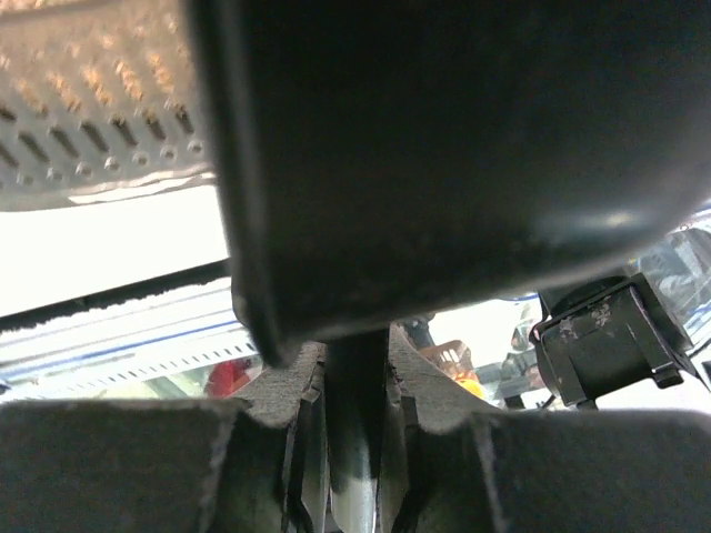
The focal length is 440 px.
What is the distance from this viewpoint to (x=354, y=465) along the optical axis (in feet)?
0.347

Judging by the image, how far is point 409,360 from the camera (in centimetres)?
10.9

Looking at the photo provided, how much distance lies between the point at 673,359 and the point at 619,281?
5.3 cm

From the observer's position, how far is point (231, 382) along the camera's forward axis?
48.4cm

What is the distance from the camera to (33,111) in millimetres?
135

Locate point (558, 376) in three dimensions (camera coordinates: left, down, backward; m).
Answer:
(-0.124, 0.069, -0.269)

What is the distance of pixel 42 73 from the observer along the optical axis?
0.129 m

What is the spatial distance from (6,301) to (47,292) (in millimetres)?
30

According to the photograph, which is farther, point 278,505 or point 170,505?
point 278,505

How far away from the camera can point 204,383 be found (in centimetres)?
48.0

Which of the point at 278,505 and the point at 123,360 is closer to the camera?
the point at 278,505

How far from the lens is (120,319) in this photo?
0.356 metres

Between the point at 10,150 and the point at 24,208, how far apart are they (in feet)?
0.087

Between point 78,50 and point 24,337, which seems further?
point 24,337

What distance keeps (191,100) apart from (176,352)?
0.329 m

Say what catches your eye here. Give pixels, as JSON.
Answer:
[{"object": "scoop", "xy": [443, 146]}]

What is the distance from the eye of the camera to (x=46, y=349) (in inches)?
14.57

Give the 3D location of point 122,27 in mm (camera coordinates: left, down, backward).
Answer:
(68, -69, -124)
